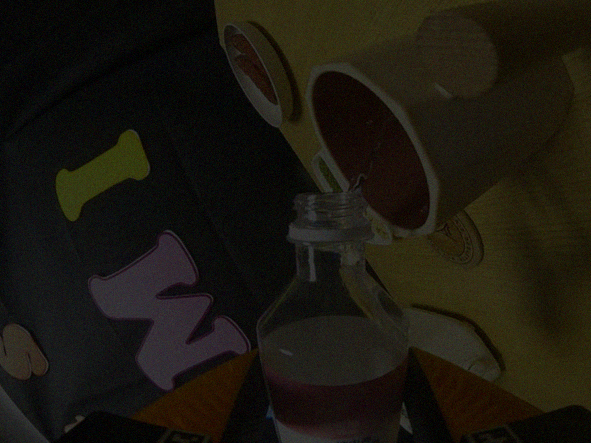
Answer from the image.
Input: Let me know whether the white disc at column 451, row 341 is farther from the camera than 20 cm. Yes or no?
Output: Yes.
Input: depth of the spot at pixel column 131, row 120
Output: 78 cm.
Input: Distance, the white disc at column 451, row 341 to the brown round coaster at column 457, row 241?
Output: 15 cm.
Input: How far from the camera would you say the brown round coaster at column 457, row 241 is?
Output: 32 cm.
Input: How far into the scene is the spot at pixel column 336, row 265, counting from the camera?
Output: 12 cm.
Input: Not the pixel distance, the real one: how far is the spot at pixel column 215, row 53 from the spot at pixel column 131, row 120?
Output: 31 cm.
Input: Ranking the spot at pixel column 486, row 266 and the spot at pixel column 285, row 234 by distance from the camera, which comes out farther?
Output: The spot at pixel column 285, row 234.
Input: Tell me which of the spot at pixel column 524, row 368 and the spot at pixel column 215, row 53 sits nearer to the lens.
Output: The spot at pixel column 524, row 368.
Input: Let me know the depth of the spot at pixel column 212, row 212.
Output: 74 cm.
